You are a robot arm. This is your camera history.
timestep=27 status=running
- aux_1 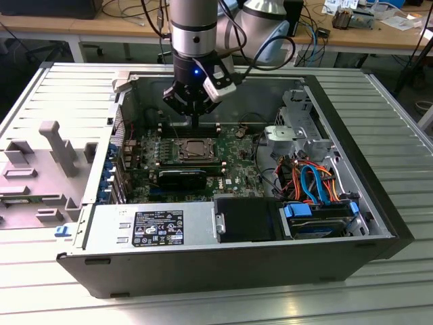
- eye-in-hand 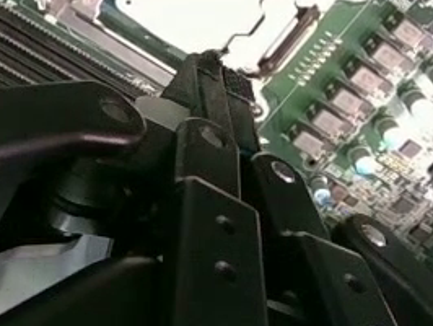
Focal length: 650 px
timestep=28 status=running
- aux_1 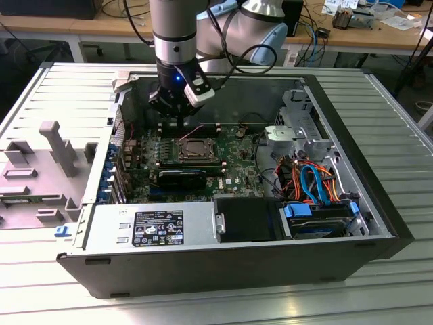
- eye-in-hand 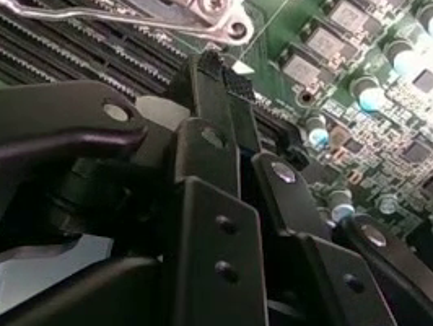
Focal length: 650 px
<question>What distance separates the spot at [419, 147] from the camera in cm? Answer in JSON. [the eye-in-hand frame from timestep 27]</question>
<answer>{"value_cm": 25.0}</answer>
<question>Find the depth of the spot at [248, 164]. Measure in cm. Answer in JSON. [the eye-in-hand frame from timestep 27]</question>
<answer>{"value_cm": 12.8}</answer>
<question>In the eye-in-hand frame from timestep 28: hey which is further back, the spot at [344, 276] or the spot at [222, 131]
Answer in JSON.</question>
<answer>{"value": "spot at [222, 131]"}</answer>
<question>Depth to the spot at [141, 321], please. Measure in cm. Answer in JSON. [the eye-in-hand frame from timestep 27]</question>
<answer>{"value_cm": 8.1}</answer>
